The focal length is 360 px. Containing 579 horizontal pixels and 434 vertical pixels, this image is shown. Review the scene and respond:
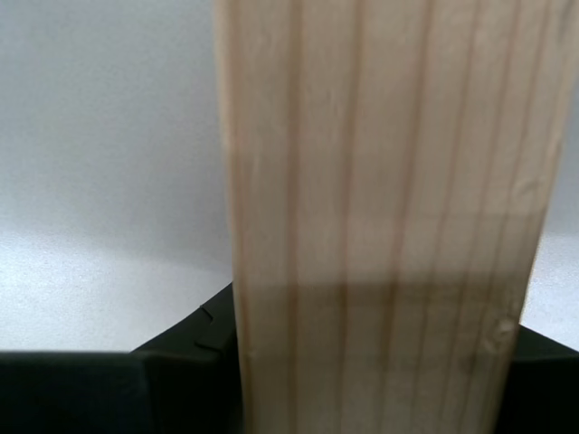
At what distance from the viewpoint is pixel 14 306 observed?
0.120 m

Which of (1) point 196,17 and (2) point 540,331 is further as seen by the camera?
(2) point 540,331

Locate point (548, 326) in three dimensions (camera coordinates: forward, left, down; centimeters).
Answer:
(12.2, -8.8, 3.7)

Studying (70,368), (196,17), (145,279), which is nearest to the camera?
(70,368)

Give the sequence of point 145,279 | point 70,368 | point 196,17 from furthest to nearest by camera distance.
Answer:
1. point 145,279
2. point 196,17
3. point 70,368

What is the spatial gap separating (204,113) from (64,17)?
43mm

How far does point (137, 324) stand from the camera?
122 millimetres

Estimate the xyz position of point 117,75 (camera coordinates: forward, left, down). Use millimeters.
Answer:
(96, 49, -40)

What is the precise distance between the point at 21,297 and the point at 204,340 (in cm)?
9.8

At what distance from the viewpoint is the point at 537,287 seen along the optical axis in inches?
4.62

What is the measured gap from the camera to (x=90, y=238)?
0.112 m

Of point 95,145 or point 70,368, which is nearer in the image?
point 70,368

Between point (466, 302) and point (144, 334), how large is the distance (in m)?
0.112

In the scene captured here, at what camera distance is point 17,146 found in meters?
0.103

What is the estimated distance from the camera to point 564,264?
11.4 centimetres

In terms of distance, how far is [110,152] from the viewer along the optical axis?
10.3 centimetres

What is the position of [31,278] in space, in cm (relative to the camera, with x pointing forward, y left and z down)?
(11.7, 8.8, 1.9)

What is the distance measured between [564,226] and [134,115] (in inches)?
5.25

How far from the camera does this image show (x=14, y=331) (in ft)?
0.405

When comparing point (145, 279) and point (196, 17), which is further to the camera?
point (145, 279)

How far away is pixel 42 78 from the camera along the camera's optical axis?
0.317 feet

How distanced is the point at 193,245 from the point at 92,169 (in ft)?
0.121

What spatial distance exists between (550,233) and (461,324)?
8.8cm
